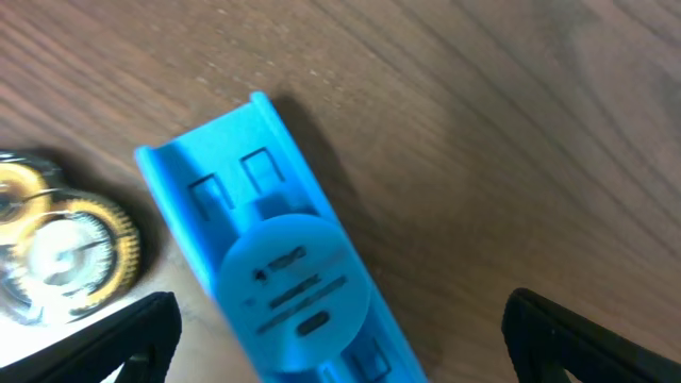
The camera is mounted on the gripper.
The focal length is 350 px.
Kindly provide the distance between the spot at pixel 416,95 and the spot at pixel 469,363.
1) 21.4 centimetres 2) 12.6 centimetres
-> 2
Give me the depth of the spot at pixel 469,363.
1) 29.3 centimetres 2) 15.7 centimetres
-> 2
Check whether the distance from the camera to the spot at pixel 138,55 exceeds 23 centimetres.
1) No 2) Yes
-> 1
